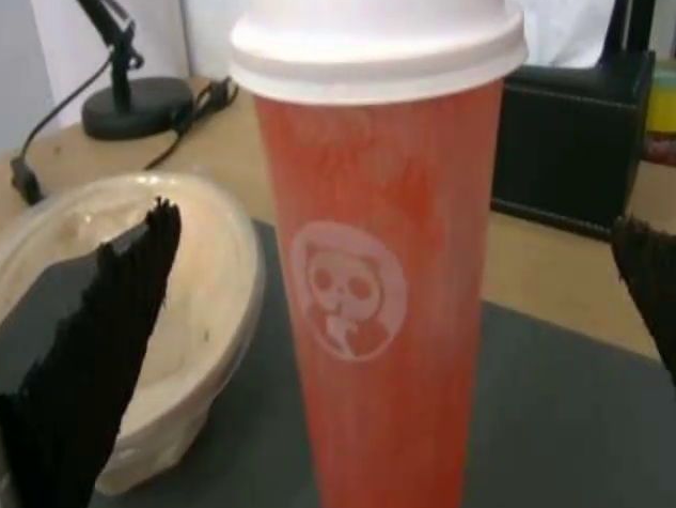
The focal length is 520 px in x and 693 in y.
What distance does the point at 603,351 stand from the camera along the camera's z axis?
1.050ft

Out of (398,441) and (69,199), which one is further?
(69,199)

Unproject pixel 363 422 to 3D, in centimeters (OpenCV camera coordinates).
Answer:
(0.8, 4.0, 16.7)

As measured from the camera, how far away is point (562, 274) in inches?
15.37

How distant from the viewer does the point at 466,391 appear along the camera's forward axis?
0.17 meters

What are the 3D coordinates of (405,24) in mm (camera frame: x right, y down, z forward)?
(16, -40, 118)

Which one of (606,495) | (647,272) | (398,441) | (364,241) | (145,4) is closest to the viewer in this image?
(647,272)

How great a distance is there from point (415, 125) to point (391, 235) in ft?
0.08

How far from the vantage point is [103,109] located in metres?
0.68

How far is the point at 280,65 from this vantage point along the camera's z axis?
127 mm

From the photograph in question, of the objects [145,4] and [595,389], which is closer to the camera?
[595,389]

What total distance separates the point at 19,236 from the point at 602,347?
36.0 centimetres

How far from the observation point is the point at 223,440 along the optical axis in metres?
0.28

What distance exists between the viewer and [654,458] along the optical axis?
26.0 cm

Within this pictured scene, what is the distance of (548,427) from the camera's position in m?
0.28

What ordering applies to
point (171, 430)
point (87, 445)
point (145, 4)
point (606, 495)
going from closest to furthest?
point (87, 445)
point (171, 430)
point (606, 495)
point (145, 4)

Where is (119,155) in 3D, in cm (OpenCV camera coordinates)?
(-25.8, -8.7, 61.2)

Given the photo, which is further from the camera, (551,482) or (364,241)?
(551,482)

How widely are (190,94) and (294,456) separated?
532mm

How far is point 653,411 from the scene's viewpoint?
28.0cm

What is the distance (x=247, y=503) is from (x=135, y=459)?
0.176ft

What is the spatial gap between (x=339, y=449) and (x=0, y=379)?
0.405 ft

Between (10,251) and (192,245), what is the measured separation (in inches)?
4.01
